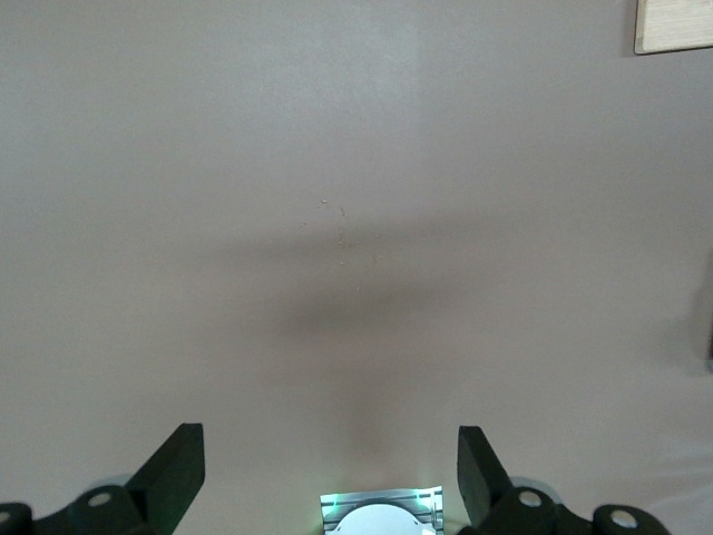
Prompt: How far is point (77, 157) from where the picture was taken? (in centimetres)
Response: Roughly 51.3cm.

Prompt: How far is point (372, 337) from where the picture was taken? (in centimetres)
Response: Roughly 59.6cm.

Prompt: How far is point (85, 451) from where the picture was taken? (in centimetres)
Response: Roughly 64.5cm.

